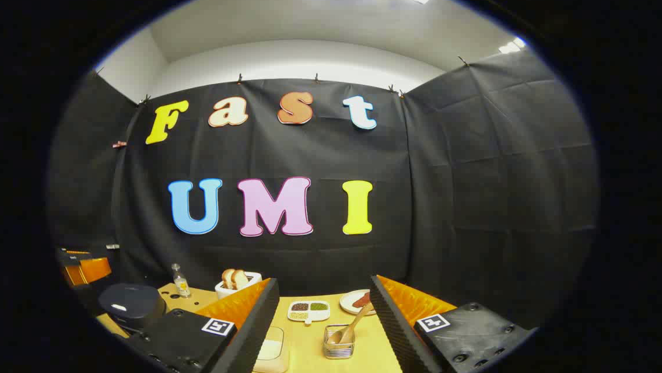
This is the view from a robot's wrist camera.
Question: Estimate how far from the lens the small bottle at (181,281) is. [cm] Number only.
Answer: 52

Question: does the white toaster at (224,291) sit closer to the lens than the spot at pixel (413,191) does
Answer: Yes

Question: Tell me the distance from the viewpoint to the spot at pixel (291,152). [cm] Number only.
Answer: 94

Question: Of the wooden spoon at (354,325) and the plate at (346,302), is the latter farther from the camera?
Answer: Yes

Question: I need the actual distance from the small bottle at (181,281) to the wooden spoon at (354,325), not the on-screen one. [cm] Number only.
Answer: 76

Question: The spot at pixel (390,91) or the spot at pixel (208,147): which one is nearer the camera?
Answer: spot at pixel (208,147)

